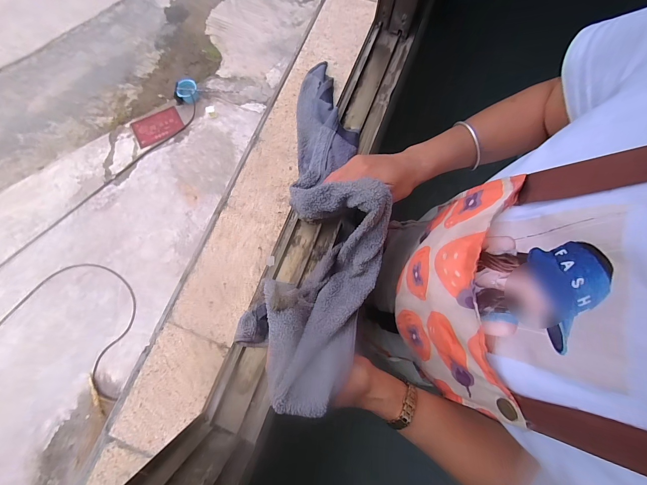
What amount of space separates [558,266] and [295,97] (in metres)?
0.415

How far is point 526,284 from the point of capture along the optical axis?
0.702 feet

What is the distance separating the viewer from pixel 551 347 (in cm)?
18.7

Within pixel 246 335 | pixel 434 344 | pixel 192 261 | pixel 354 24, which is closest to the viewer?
pixel 434 344

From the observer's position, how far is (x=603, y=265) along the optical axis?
0.553ft

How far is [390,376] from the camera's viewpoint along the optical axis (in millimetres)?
326

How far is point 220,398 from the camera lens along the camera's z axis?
354mm

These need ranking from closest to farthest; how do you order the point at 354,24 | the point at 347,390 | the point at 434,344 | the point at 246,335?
1. the point at 347,390
2. the point at 434,344
3. the point at 246,335
4. the point at 354,24

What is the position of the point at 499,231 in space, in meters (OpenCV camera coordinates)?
(0.148, -0.010, 0.241)

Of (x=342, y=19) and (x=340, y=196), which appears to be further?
(x=342, y=19)

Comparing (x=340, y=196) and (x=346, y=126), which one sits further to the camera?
(x=346, y=126)

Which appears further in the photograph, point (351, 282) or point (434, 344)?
point (351, 282)

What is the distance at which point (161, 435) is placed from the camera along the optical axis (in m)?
0.344

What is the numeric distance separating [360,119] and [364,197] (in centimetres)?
21.7

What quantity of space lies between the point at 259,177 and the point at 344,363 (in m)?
0.282

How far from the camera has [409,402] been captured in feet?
0.982

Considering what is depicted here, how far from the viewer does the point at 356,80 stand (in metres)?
0.467

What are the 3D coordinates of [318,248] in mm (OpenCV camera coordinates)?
(-8, 8, 391)

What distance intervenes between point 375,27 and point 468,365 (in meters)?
0.528

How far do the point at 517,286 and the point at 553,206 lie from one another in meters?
0.063

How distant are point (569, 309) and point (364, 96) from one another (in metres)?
0.395

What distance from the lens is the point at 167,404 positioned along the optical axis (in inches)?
13.95

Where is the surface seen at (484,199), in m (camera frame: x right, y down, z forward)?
(0.146, -0.039, 0.260)
